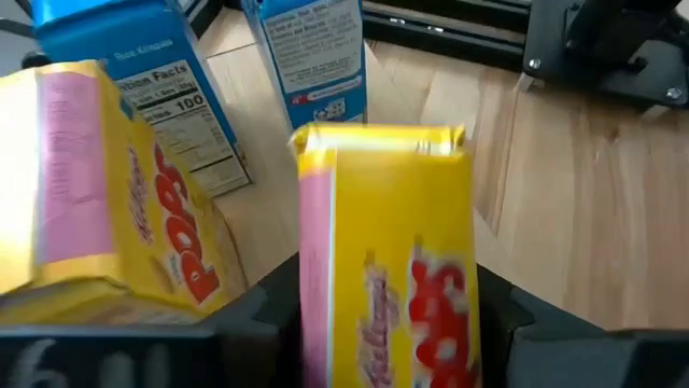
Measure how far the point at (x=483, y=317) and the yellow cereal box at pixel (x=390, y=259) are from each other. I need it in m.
0.023
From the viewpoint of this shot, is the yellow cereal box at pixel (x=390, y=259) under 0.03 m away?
no
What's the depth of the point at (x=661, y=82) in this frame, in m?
0.271
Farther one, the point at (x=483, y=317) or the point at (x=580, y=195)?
point at (x=580, y=195)
